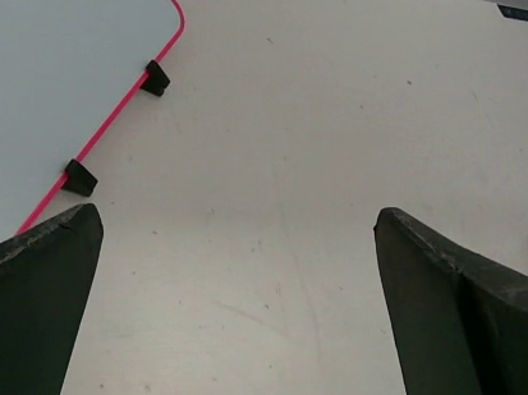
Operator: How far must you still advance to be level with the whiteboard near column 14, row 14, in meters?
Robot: About 0.277 meters along the axis.
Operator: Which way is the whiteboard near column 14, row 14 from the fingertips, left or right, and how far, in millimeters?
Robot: 198 millimeters left, roughly.
